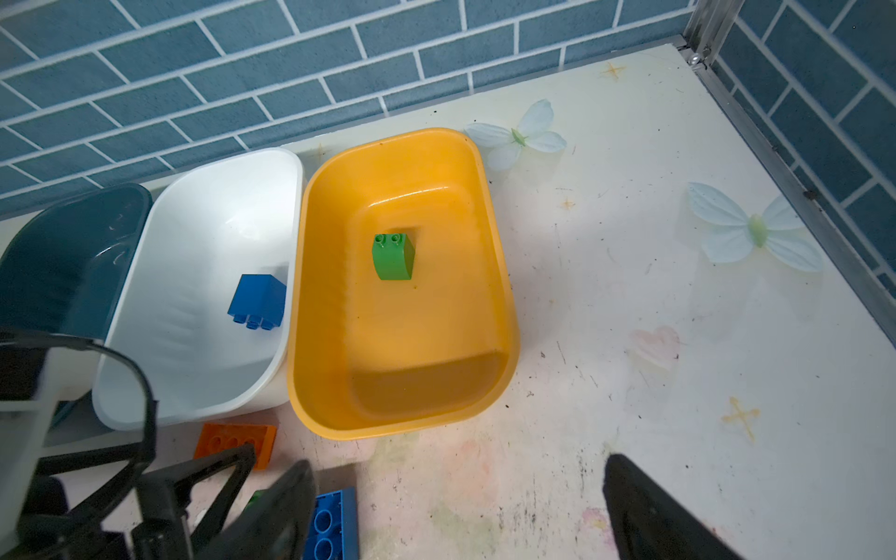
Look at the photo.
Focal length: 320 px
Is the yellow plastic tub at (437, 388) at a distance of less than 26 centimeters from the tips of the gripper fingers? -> Yes
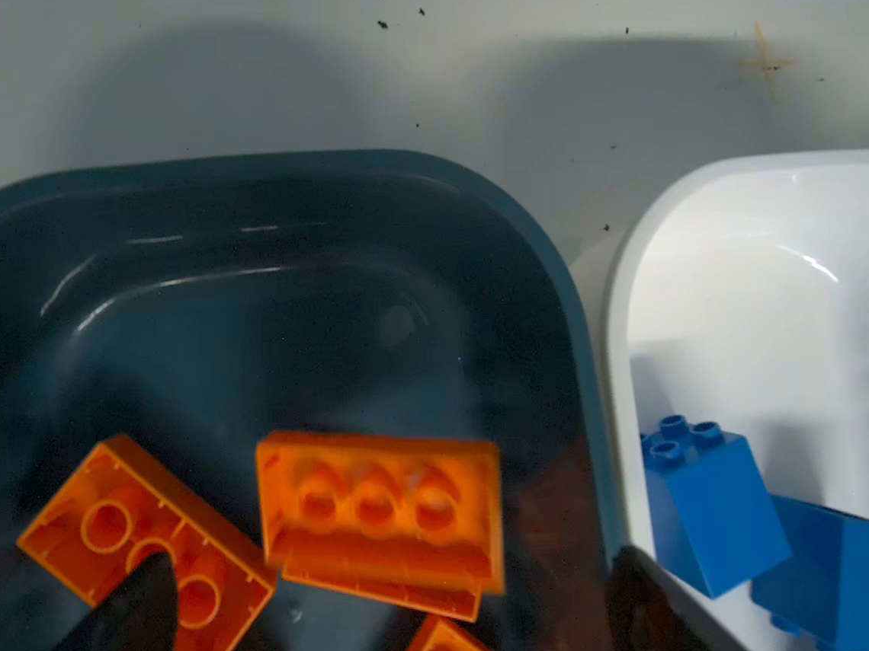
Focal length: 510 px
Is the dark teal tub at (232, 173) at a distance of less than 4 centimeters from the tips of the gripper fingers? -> No
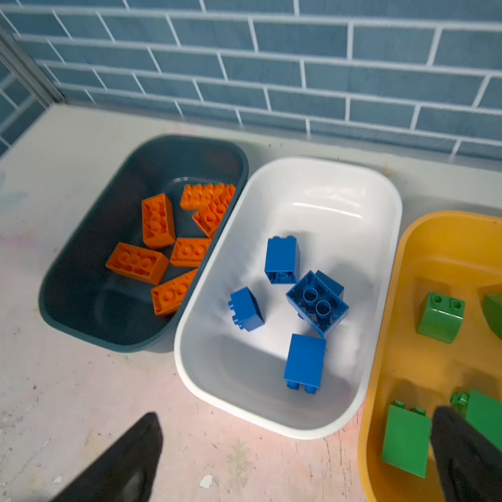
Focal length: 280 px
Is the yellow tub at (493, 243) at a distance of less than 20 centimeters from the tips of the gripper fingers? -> No
